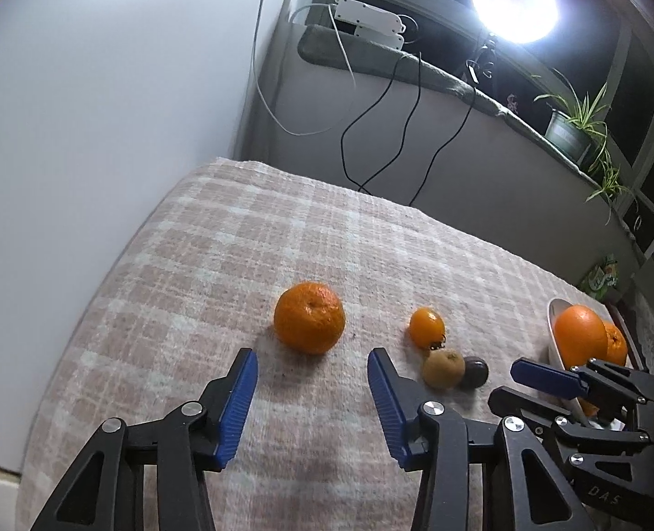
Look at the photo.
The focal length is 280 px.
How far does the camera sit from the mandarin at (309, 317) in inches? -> 5.5 inches
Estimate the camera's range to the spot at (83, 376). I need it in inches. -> 3.8 inches
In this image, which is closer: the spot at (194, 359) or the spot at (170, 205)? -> The spot at (194, 359)
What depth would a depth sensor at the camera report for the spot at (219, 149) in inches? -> 14.2 inches
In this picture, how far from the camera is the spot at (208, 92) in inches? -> 10.0 inches
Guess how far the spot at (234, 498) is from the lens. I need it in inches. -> 3.4 inches
